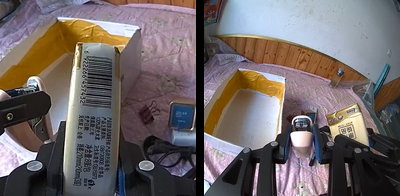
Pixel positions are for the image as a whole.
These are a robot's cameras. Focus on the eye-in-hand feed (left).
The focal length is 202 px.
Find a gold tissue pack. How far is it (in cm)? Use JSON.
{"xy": [93, 119], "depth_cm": 8.8}
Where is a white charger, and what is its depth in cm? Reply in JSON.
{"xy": [183, 137], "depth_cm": 29.6}
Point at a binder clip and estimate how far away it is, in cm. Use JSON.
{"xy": [148, 111], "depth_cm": 36.4}
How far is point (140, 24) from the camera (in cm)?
65.0
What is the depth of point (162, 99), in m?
0.395
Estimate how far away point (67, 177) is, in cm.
7.8
